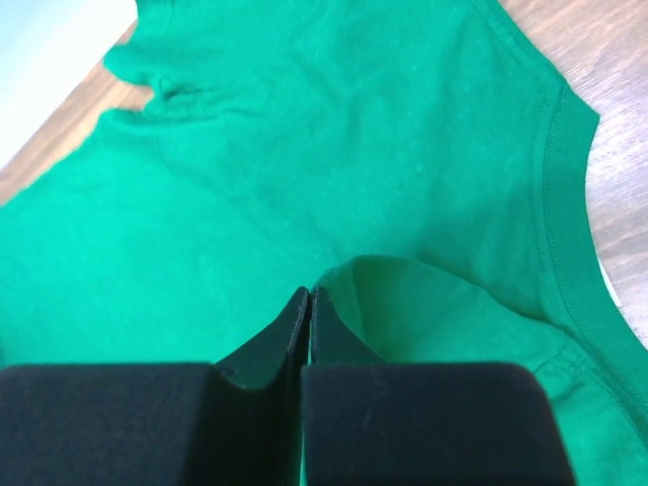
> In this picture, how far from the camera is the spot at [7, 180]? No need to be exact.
415 mm.
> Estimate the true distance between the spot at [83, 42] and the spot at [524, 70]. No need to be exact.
351 mm.
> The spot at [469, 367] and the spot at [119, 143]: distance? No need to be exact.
361 mm.
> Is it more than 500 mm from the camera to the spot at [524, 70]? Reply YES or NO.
NO.
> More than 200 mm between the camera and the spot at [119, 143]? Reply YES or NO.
YES.
